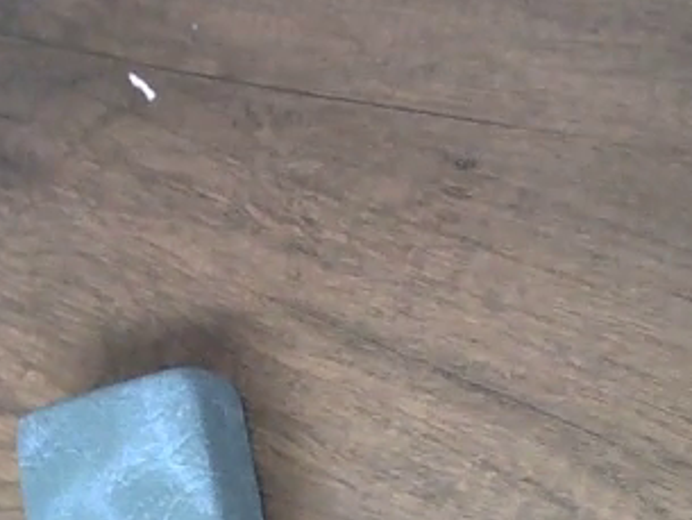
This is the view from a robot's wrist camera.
How far off is the point at x=243, y=228 from the point at x=350, y=155? Give it in centimetres.
=> 4.3
Find how much deeper the point at x=243, y=228 is than the point at x=137, y=473 in this image. Give it in centimetres.
=> 4.1
Distance between the point at x=232, y=298 and the point at x=647, y=480 please
Give it in centimetres.
=> 13.6
What's the depth to the point at x=647, y=480? Give it in centimetres.
=> 24.8
